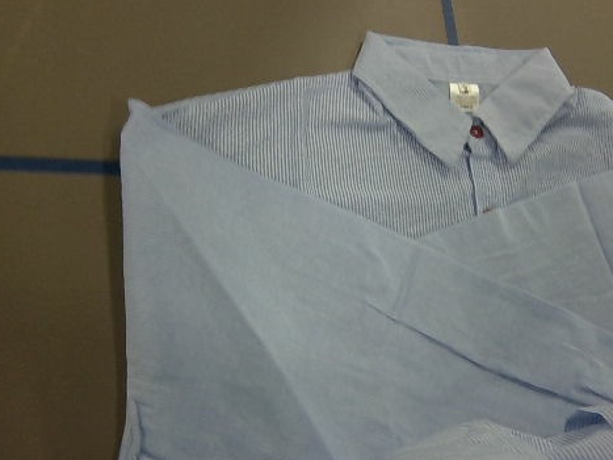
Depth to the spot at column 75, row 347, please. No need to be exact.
0.37 m
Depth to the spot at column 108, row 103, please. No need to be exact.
0.43 m
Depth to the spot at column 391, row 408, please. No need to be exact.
0.40 m
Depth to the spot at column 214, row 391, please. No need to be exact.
0.38 m
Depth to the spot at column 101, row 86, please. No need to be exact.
0.43 m
